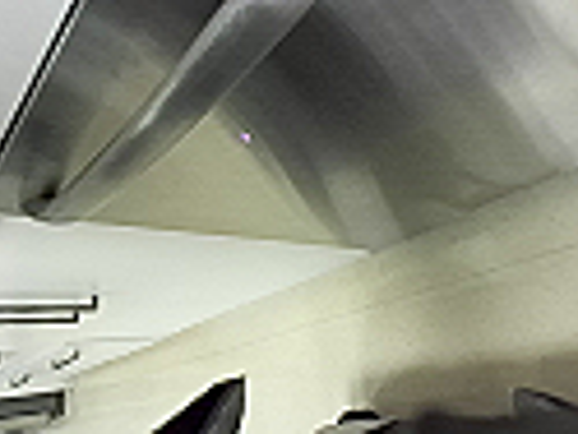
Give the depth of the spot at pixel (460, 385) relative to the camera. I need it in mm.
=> Roughly 833 millimetres
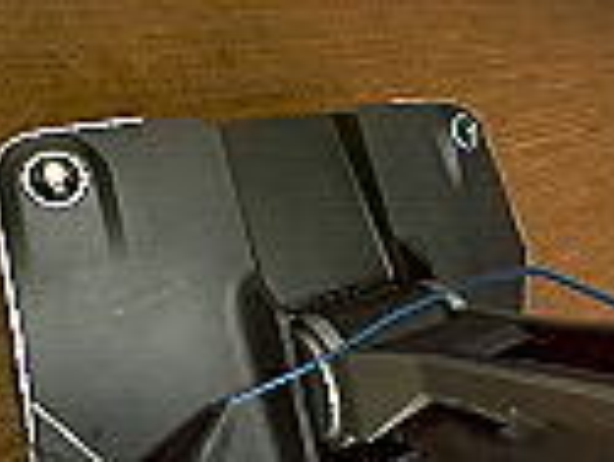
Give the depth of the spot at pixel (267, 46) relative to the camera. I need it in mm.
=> Roughly 727 millimetres
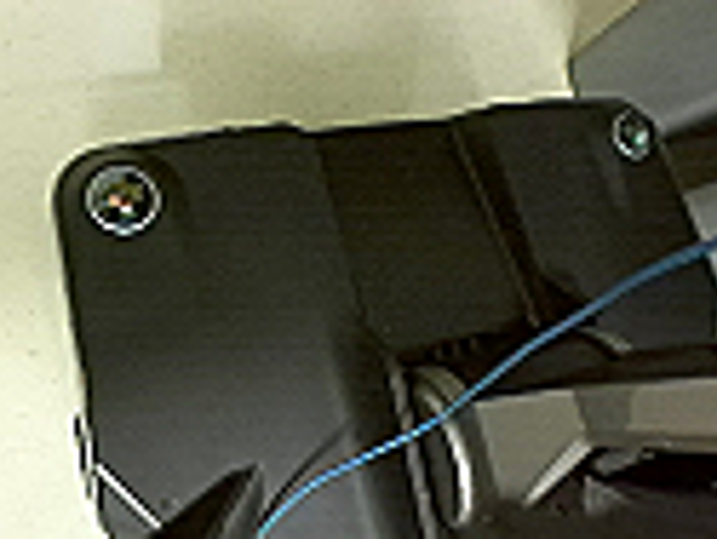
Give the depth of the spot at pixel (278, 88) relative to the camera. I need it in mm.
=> Roughly 781 millimetres
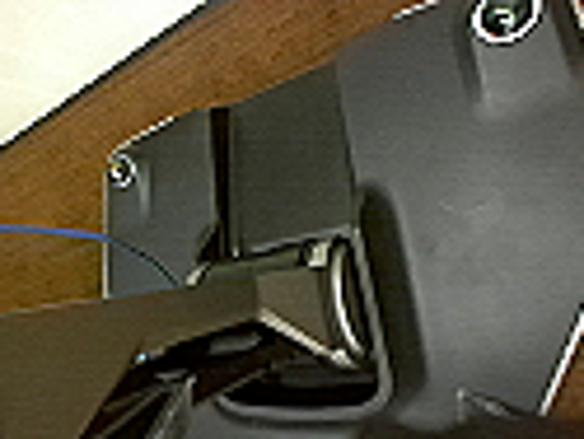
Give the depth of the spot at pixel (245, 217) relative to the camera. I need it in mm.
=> Roughly 572 millimetres
